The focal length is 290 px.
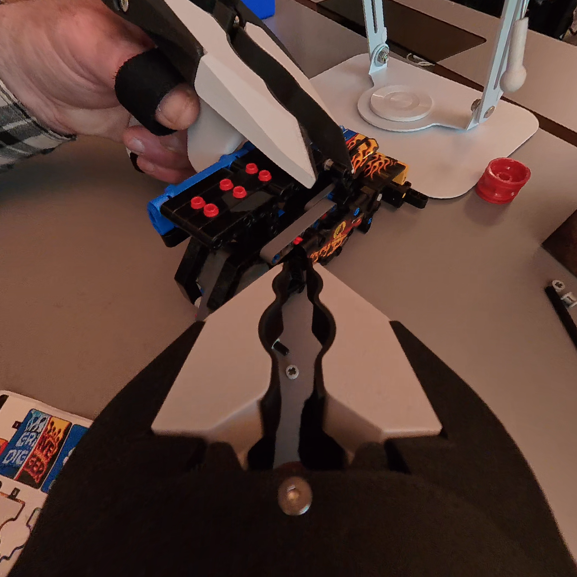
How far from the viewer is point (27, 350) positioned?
19.5 cm

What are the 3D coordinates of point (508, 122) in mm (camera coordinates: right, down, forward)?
(212, -159, 276)

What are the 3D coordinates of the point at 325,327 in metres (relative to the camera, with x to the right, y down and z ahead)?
(0.013, 0.013, 0.099)

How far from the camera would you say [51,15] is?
5.98 inches

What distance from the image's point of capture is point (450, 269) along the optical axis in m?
0.202

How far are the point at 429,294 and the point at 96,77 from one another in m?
0.228

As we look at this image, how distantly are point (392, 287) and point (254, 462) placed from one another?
5.34 inches

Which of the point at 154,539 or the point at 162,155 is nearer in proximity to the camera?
the point at 154,539

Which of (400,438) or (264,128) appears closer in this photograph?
(400,438)

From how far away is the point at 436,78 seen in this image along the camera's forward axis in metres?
0.323

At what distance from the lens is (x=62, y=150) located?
309 millimetres

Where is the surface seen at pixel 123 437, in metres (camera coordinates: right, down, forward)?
(-0.034, 0.031, 0.062)

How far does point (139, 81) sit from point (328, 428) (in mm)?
162

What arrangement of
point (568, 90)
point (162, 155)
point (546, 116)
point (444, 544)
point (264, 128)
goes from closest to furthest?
1. point (444, 544)
2. point (264, 128)
3. point (162, 155)
4. point (546, 116)
5. point (568, 90)

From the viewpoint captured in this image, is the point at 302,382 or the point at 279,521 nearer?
the point at 279,521

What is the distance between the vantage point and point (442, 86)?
1.032 feet

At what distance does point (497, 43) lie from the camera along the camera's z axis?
0.655 feet

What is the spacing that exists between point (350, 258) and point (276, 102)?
0.115 m

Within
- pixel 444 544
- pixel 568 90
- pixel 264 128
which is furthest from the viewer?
pixel 568 90

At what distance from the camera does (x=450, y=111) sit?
0.287 m

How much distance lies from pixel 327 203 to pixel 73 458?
13.9 centimetres

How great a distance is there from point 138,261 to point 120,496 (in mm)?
201

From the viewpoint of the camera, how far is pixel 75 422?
0.167m
